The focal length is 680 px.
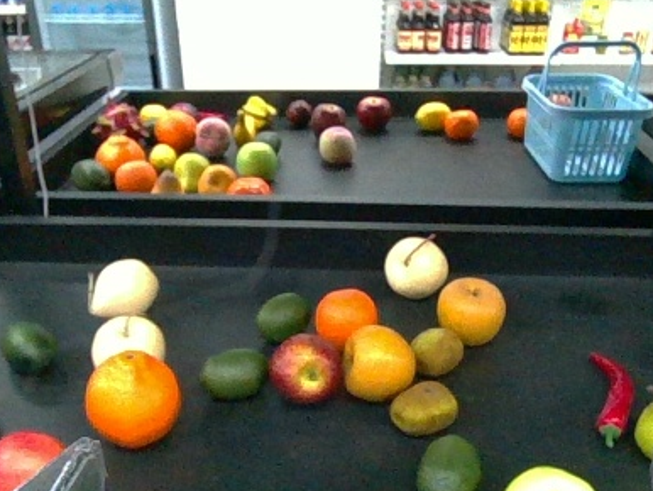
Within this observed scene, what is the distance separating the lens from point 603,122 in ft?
4.84

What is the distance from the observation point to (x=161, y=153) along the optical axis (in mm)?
1635

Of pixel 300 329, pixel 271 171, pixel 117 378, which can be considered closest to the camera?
pixel 117 378

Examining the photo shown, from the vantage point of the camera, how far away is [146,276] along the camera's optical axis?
90.1 centimetres

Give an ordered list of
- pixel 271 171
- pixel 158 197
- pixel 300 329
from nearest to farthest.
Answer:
pixel 300 329
pixel 158 197
pixel 271 171

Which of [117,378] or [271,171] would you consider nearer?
[117,378]

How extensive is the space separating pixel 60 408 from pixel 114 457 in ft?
0.38

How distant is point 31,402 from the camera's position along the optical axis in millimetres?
764

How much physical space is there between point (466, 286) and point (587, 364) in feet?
0.61

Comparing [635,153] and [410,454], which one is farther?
[635,153]

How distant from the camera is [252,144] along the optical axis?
1.58 metres

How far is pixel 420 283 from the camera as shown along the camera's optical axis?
101.7cm

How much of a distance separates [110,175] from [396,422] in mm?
1025

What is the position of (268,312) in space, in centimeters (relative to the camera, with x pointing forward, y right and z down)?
(89.7, -7.8, 9.0)

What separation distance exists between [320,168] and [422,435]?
102.2 centimetres

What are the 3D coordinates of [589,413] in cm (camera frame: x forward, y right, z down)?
(75.4, 30.0, 19.2)

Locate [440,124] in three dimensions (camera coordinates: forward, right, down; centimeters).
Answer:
(193.0, 31.9, -33.4)

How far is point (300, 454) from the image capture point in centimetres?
68.7

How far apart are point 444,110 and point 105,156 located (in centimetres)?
92.3

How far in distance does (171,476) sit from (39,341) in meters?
0.26

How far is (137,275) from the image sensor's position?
2.928 ft

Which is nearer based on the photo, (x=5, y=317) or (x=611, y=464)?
(x=611, y=464)

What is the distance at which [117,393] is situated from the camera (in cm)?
65.8
